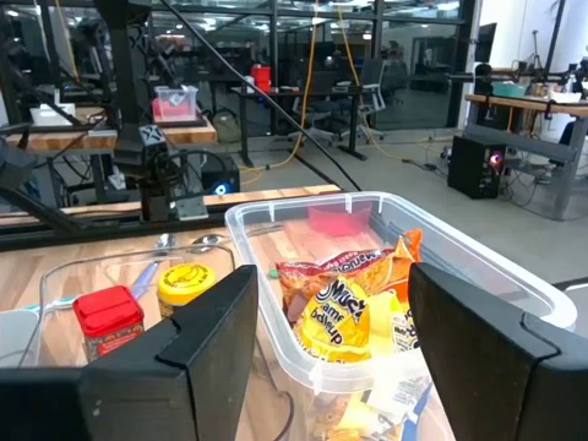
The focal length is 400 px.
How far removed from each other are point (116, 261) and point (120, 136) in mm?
195

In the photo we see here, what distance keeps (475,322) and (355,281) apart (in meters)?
0.262

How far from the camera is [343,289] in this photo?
28.3 centimetres

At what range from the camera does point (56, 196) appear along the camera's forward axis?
5.315 feet

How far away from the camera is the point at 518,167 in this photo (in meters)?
3.251

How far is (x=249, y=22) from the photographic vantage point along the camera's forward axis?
4204 mm

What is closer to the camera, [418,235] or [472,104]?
[418,235]

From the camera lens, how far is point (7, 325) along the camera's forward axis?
352 mm

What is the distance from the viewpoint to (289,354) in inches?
7.80

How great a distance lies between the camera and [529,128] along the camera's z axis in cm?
325.9

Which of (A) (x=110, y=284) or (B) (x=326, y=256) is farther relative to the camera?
(A) (x=110, y=284)

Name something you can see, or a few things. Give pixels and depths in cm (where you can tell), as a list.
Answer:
- red-lidded jar (108,315): 34.3 cm
- clear bin (490,288)
- snack bags (342,311): 26.9 cm

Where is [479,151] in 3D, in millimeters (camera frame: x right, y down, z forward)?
(1514, -564, 3212)

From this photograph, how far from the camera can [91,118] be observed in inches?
66.90

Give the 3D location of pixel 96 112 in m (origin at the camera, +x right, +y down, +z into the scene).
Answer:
(-0.880, -0.483, 1.794)

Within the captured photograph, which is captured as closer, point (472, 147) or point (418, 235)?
point (418, 235)

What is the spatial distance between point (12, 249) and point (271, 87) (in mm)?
3903

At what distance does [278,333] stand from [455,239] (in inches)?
7.59
